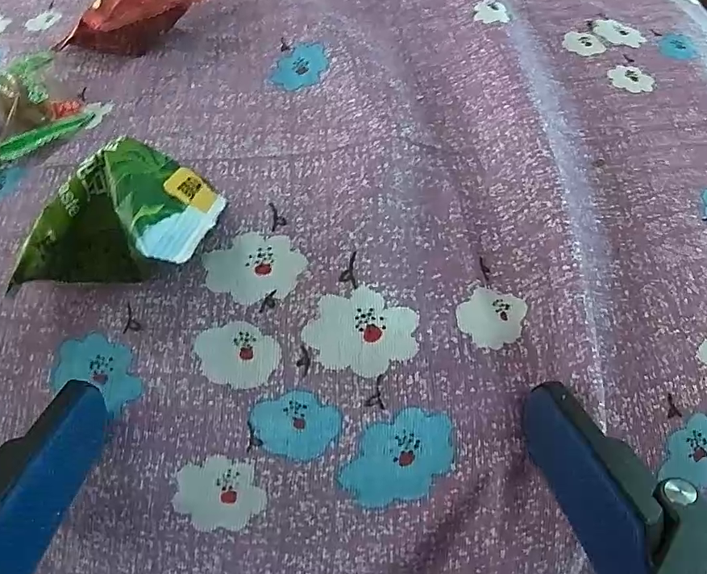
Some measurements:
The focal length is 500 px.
### Which is the far one, the spot at 563,400 or the spot at 645,130?
That's the spot at 645,130.

### what depth is the spot at 508,104 at
About 15.8 cm from the camera.

### Depth of the spot at 617,106 from the viewer?
The spot at 617,106 sits about 16.4 cm away.

### depth from camera for the spot at 281,127
The depth is 15.8 cm.

### how far away is the spot at 443,373 from the camera in this shot
Maybe 12.0 cm.

### Find the distance between the spot at 289,314 and the camera.
Somewhere near 12.6 cm.

